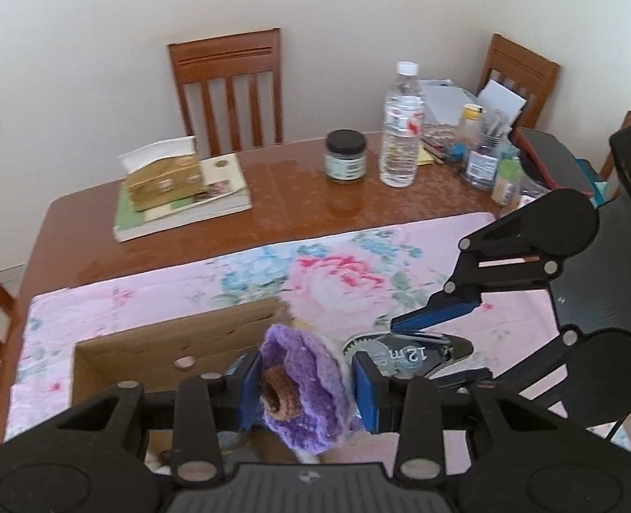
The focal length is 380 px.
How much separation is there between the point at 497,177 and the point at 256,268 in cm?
44.4

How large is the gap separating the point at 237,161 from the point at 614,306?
0.65m

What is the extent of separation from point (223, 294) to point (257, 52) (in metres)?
1.00

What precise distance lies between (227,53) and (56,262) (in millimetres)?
925

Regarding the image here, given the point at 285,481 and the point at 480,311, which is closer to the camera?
the point at 285,481

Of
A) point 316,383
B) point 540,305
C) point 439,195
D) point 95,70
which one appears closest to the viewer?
point 316,383

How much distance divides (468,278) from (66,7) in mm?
1403

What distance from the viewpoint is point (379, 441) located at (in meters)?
0.35

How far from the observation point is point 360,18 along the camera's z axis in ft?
3.94

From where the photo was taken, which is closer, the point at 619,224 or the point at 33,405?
the point at 619,224

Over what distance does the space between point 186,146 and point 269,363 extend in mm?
542

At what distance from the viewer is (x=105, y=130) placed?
121.5 cm

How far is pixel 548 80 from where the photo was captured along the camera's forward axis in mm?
1052

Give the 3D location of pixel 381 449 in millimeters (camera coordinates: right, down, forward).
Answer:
(68, 195, 347)

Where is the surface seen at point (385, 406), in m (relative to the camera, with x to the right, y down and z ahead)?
(0.020, 0.042, 0.100)

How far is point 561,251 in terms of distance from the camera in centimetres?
17.4

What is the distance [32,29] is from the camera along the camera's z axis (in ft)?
2.79

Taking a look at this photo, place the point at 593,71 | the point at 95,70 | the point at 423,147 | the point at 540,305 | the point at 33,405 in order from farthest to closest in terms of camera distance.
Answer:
the point at 95,70, the point at 593,71, the point at 423,147, the point at 540,305, the point at 33,405

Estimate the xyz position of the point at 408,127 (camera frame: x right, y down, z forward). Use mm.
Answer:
(150, -209, 579)

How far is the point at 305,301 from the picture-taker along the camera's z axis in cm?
48.5

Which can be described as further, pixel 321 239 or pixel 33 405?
pixel 321 239

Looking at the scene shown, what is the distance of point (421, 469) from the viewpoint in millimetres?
60

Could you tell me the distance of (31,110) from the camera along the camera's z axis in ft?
3.42
